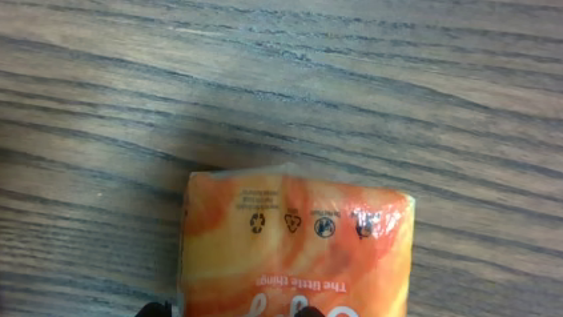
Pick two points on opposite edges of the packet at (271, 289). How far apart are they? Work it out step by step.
True size ≈ 5.0 cm
Edges: (178, 287), (406, 294)
Size in pixels = √((406 − 178)² + (294 − 287)²) = 228 px
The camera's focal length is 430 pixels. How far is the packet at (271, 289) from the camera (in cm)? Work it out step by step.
Depth = focal length × true size ÷ size in pixels = 430 × 5.0 ÷ 228 = 9.4 cm
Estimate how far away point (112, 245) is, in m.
0.119
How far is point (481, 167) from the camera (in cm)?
12.0
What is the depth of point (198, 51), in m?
0.118
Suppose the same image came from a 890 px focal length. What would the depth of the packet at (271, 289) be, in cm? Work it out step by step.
Depth = focal length × true size ÷ size in pixels = 890 × 5.0 ÷ 228 = 19.5 cm
